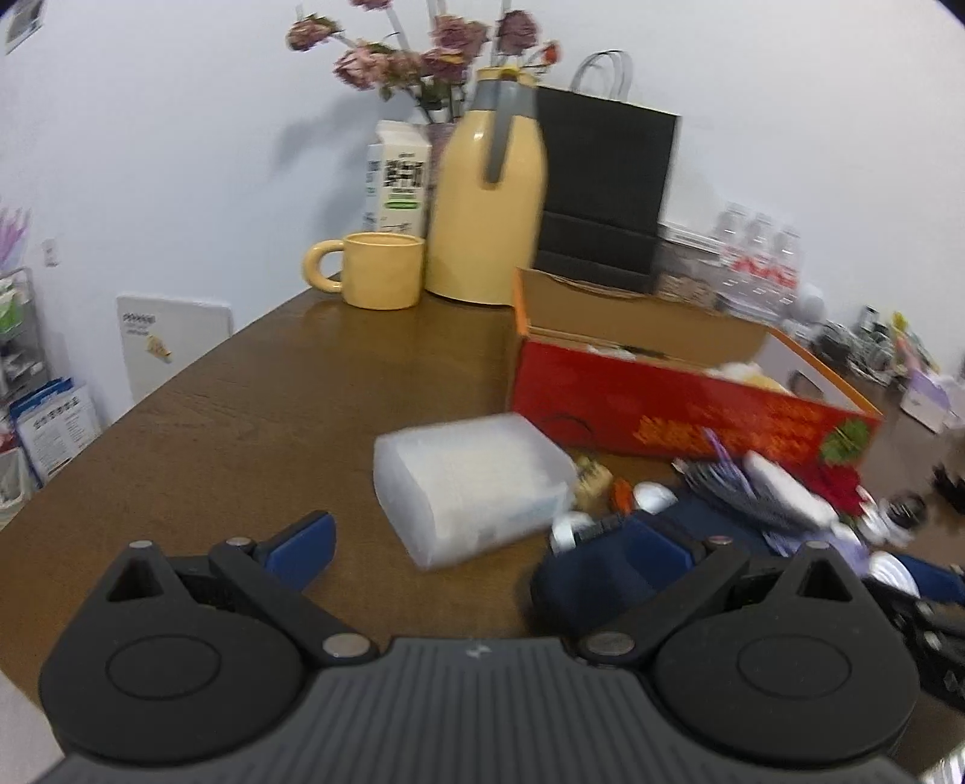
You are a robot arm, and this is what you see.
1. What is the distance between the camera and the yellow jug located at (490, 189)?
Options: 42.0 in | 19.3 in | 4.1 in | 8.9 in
19.3 in
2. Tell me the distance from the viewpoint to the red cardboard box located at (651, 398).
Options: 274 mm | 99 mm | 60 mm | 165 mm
274 mm
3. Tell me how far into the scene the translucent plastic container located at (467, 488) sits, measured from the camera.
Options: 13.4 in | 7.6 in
7.6 in
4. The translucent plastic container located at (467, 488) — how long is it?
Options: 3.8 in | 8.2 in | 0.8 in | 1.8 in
3.8 in
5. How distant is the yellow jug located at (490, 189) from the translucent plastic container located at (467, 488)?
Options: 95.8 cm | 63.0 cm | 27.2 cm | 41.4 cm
41.4 cm
